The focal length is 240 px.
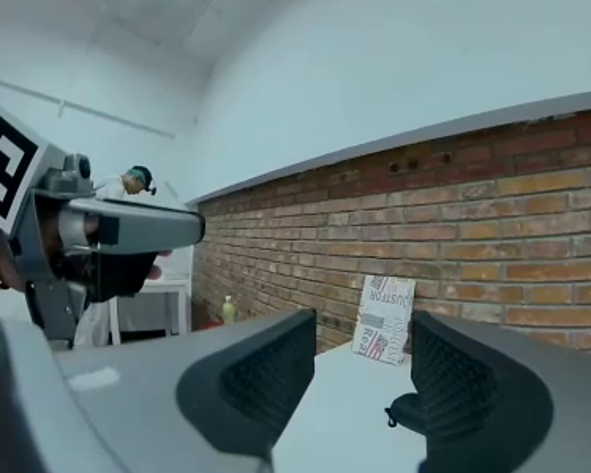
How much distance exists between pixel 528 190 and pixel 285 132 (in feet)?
3.292

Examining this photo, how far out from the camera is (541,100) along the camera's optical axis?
0.288 m

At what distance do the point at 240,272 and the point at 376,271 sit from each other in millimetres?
1063

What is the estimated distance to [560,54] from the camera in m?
0.224

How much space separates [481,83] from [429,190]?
1.171 feet

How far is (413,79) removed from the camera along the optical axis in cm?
55.5

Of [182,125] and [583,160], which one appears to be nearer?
[583,160]

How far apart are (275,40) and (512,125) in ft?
5.103

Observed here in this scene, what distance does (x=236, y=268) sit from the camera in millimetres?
1706

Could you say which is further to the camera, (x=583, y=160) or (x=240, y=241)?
(x=240, y=241)

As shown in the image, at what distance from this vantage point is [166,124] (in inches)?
97.99

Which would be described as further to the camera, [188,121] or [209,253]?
[188,121]

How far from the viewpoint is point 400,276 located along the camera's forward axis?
28.74 inches

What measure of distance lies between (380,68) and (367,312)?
0.830m

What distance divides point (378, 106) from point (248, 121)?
0.999 m

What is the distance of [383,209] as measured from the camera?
795 mm

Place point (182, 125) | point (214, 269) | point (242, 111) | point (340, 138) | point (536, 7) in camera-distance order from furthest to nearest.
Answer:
point (182, 125) > point (214, 269) > point (242, 111) > point (340, 138) > point (536, 7)

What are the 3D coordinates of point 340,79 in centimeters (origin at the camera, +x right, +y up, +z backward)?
(14.9, 61.2, -80.7)

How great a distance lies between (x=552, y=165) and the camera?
360 millimetres

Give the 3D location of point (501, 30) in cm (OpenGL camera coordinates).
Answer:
(50.9, 54.0, -32.7)

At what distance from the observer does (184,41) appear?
2.215m

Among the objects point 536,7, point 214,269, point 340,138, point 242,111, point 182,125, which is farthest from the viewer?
point 182,125

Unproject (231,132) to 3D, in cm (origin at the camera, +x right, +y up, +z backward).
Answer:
(-48.4, 72.3, -165.1)
